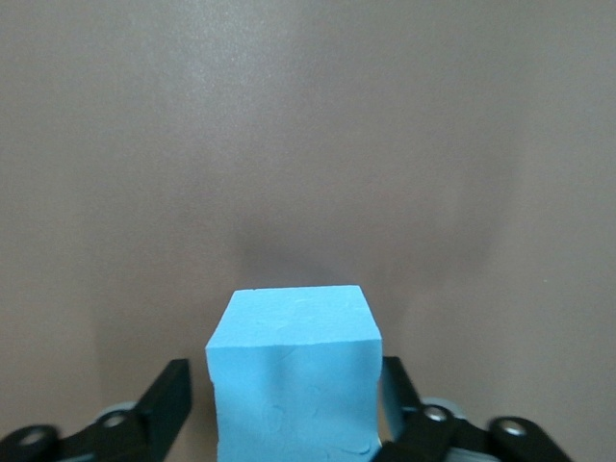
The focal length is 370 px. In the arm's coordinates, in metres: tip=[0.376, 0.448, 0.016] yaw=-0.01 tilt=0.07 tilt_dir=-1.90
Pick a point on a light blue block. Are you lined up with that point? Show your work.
Light blue block: pixel (294, 353)
Spot straight below the gripper: (285, 368)
Gap right in the image ≈ 0.007 m
Gap up in the image ≈ 0.028 m
Image right, in the arm's axes = (cos(yaw), sin(yaw)) = (cos(-0.01), sin(-0.01)) = (1.000, -0.010)
Image up, in the arm's axes = (-sin(yaw), cos(yaw)) = (0.010, 1.000)
Move = gap right * image right + gap up * image up = 0.007 * (1.000, -0.010) + 0.028 * (0.010, 1.000) = (0.007, 0.028) m
Goal = tip + move = (0.376, 0.448) + (0.007, 0.028) = (0.383, 0.476) m
Length of the move = sqrt(0.007^2 + 0.028^2) = 0.029 m
Lined up (within 0.02 m)? 0.029 >= 0.02, so no
